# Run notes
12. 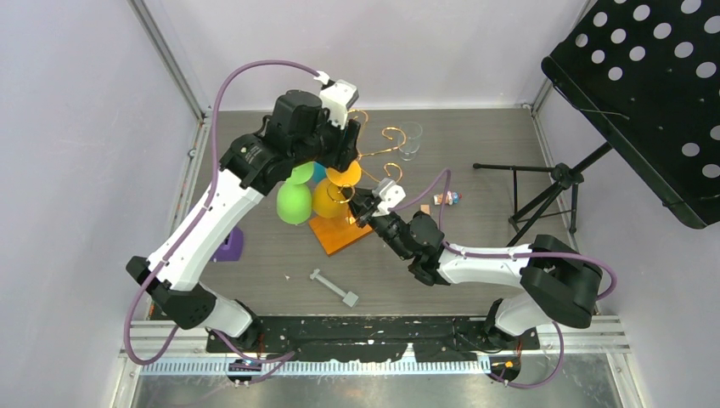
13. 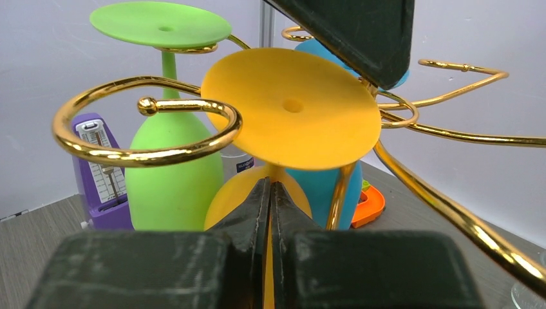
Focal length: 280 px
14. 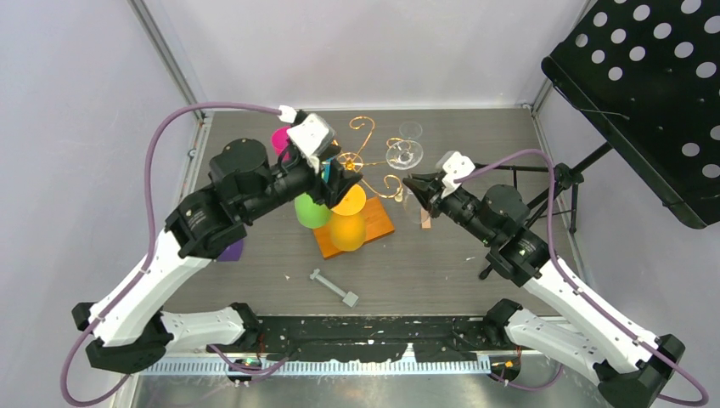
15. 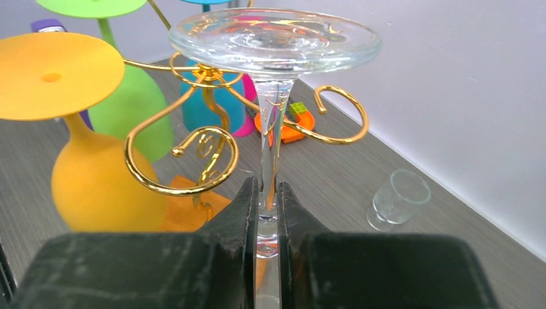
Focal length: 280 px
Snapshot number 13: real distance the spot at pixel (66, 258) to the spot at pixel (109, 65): 0.644 meters.
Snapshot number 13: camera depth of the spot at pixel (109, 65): 0.561 meters.
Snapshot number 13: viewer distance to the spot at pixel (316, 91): 0.124 meters.
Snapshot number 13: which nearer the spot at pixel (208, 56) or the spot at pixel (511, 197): The spot at pixel (511, 197).
